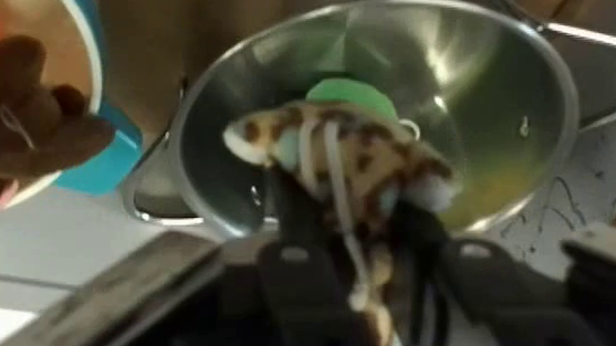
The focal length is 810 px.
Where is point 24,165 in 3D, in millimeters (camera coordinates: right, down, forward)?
(-81, -2, 225)

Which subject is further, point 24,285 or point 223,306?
point 24,285

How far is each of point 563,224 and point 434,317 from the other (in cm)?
16.5

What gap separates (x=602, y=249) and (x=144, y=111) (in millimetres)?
208

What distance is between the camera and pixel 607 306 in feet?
0.423

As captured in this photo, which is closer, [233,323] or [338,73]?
[233,323]

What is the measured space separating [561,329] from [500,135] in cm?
18.6

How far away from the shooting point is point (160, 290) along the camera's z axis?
114mm

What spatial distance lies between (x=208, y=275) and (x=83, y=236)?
17.6cm

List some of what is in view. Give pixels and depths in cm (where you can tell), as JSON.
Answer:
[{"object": "steel pot", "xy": [488, 69], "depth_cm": 26.4}, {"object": "leopard-print plush", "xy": [366, 155]}]

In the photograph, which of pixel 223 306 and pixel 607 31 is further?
pixel 607 31

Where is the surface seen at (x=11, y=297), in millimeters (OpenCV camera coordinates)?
(-96, 41, 255)

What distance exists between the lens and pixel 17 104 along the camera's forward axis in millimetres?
221

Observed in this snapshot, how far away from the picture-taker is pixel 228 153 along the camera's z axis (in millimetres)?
285

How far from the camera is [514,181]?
0.287 meters

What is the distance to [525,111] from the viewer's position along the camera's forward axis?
0.272 metres

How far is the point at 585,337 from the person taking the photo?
0.103 meters

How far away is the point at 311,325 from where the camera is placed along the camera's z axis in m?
0.102
